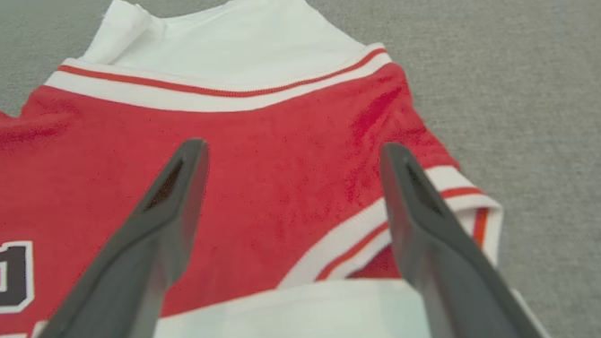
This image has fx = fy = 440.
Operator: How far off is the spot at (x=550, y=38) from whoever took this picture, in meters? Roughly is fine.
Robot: 0.19 m.
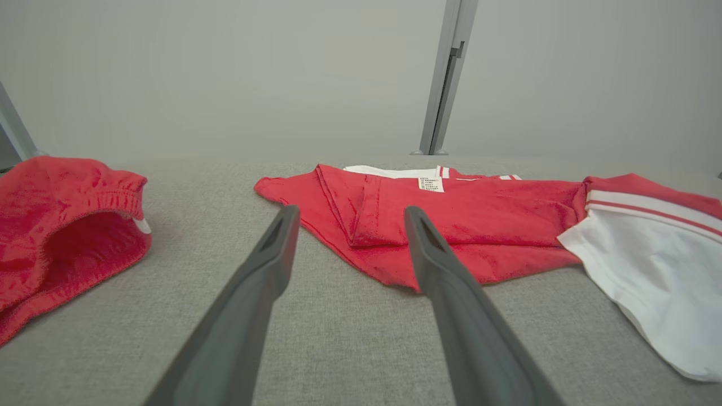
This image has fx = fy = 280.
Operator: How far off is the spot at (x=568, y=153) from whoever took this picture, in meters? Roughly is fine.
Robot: 0.77 m.
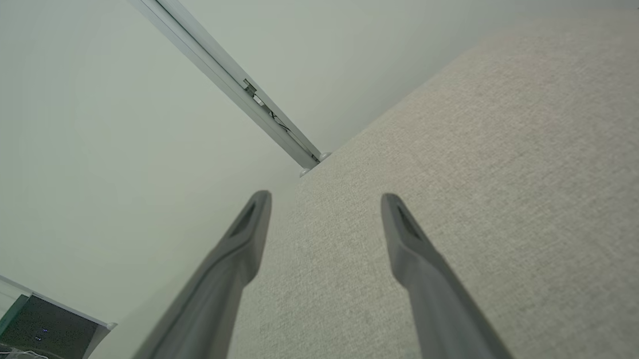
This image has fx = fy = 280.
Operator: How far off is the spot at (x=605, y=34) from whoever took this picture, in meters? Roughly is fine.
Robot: 0.22 m.
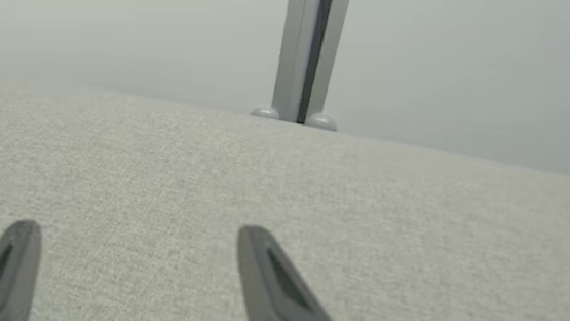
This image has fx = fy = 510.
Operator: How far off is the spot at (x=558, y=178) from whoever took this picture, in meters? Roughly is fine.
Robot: 0.37 m.
